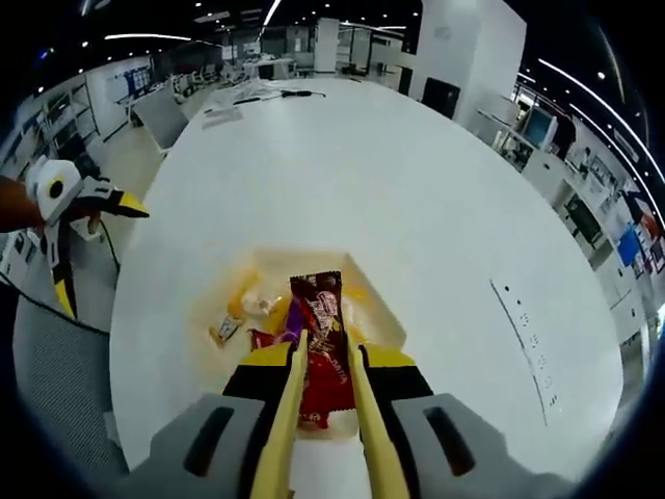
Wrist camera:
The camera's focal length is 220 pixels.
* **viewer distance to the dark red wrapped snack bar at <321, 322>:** 139 mm
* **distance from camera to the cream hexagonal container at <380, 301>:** 216 mm
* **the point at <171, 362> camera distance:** 181 mm
